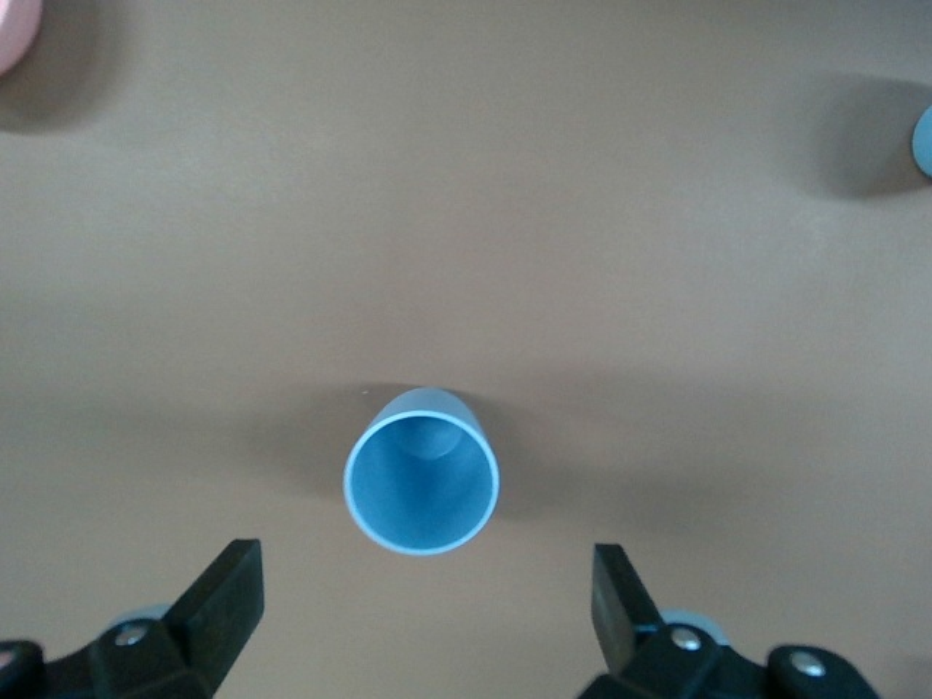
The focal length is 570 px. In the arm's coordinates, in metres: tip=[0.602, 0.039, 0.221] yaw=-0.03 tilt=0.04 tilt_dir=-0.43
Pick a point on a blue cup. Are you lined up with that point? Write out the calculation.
Blue cup: pixel (423, 469)
Where the gripper would land: (437, 397)
Error right in the picture ~ -0.010 m
Error up in the picture ~ -0.050 m
Picture right, in the arm's axes = (cos(yaw), sin(yaw)) = (cos(-0.03), sin(-0.03)) = (1.000, -0.030)
Picture up, in the arm's axes = (-sin(yaw), cos(yaw)) = (0.030, 1.000)
Move = error right * picture right + error up * picture up = -0.010 * (1.000, -0.030) + (-0.050) * (0.030, 1.000) = (-0.011, -0.050) m
New position = tip + move = (0.602, 0.039) + (-0.011, -0.050) = (0.591, -0.011) m
Distance to move = sqrt((-0.011)**2 + (-0.050)**2) = 0.051 m
Lined up (within 0.02 m)? 0.051 >= 0.02, so no
